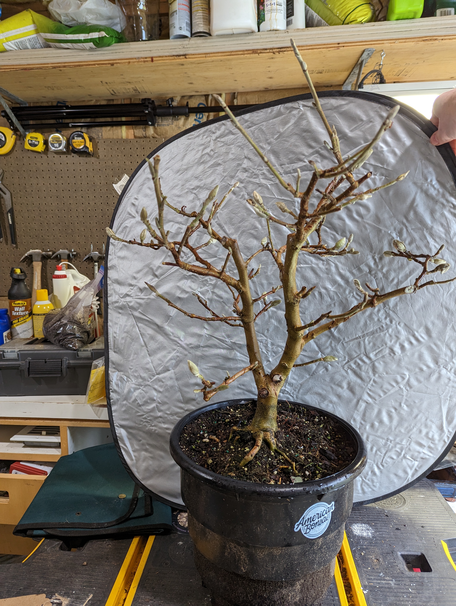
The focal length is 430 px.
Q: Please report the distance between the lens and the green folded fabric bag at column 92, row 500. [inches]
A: The estimated depth of the green folded fabric bag at column 92, row 500 from the camera is 38.0 in.
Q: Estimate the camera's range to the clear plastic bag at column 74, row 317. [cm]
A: The clear plastic bag at column 74, row 317 lies at roughly 119.9 cm from the camera.
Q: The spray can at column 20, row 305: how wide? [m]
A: Width-wise, the spray can at column 20, row 305 comes in at 0.066 m.
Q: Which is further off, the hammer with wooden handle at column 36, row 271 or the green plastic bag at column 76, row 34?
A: Measured from the camera, the farther of the hammer with wooden handle at column 36, row 271 and the green plastic bag at column 76, row 34 is the hammer with wooden handle.
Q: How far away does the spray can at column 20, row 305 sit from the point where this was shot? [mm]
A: Relative to the camera, the spray can at column 20, row 305 sits at a depth of 1320 mm.
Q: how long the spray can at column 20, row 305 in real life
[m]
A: The real-world length of the spray can at column 20, row 305 comes to approximately 0.220 m.
